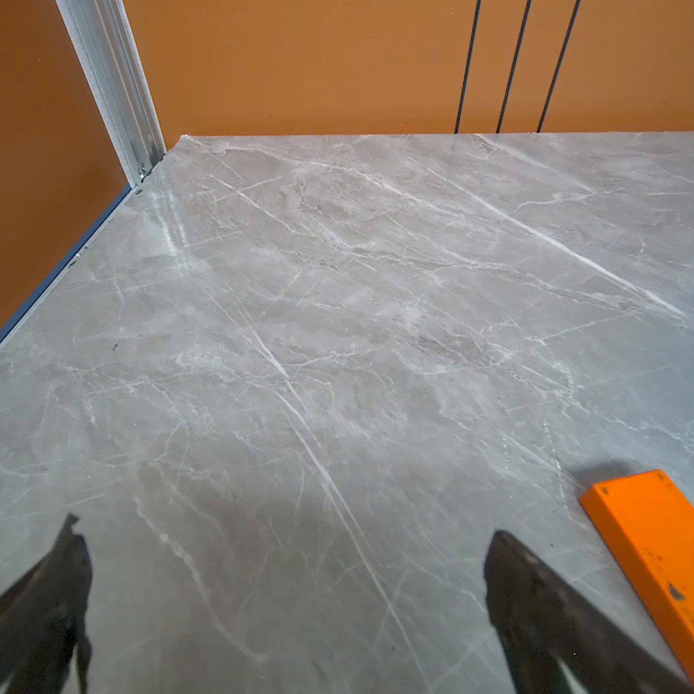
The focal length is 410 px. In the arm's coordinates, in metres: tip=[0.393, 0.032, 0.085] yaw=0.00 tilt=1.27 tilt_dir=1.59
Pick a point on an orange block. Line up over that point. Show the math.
Orange block: pixel (691, 578)
Where the gripper would land: (308, 630)
Error right in the picture ≈ 0.126 m
Error up in the picture ≈ 0.007 m
Picture right, in the arm's axes = (cos(yaw), sin(yaw)) = (cos(0.00), sin(0.00)) = (1.000, 0.000)
Picture up, in the arm's axes = (-sin(yaw), cos(yaw)) = (0.000, 1.000)
Move = error right × picture right + error up × picture up = 0.126 × (1.000, 0.000) + 0.007 × (0.000, 1.000) = (0.126, 0.007) m
Target = tip + move = (0.393, 0.032) + (0.126, 0.007) = (0.519, 0.039) m
Length of the move = √(0.126² + 0.007²) = 0.126 m
Lined up already (within 0.02 m)? 0.126 ≥ 0.02, so no
